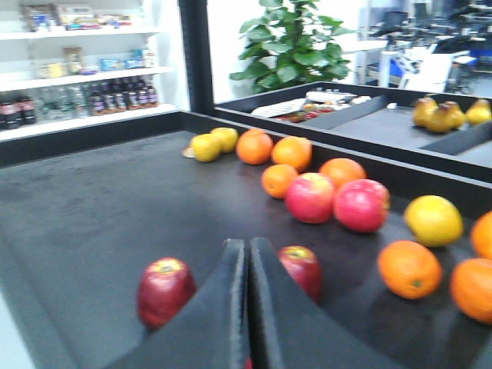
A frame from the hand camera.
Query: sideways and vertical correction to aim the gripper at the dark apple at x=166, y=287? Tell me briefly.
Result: The offset is 8.5 cm left and 20.6 cm down.
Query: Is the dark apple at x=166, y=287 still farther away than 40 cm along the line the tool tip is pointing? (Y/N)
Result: N
